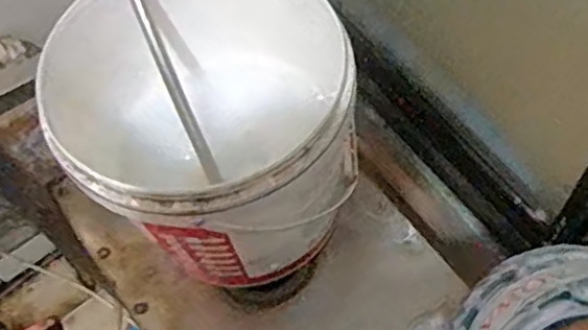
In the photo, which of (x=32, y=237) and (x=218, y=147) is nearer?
(x=218, y=147)

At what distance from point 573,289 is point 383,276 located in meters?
0.343

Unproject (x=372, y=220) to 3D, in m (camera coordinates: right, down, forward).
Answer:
(0.108, 0.076, 0.878)

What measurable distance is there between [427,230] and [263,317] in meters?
0.274

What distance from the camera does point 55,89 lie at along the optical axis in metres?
0.766

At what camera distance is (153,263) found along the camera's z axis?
0.876 meters

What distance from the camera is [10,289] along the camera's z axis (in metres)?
1.573

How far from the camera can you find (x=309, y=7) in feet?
2.477

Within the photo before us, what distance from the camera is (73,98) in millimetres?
785

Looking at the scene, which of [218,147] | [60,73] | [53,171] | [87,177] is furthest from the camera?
[53,171]

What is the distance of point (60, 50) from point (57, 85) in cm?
4.4

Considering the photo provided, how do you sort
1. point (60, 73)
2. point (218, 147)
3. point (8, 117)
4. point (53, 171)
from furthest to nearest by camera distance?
1. point (53, 171)
2. point (8, 117)
3. point (218, 147)
4. point (60, 73)

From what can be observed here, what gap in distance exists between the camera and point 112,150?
845 millimetres

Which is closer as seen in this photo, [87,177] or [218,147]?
[87,177]

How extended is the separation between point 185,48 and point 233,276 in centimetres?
28.5

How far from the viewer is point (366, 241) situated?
2.849ft

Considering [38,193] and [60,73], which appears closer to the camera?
[60,73]

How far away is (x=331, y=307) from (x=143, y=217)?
1.060 feet

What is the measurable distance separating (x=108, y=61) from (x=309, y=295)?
37.7 centimetres

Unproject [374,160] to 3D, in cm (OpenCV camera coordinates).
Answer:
(12.2, -0.7, 96.6)

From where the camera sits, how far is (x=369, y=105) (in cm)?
94.2

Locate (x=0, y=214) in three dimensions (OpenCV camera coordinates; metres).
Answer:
(-0.587, 0.102, 1.421)

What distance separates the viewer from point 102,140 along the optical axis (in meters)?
0.835
